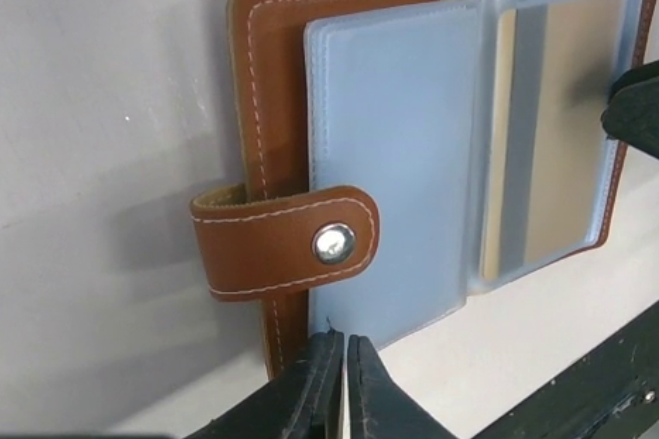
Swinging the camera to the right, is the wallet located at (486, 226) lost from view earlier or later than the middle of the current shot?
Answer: later
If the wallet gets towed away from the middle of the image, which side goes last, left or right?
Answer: left
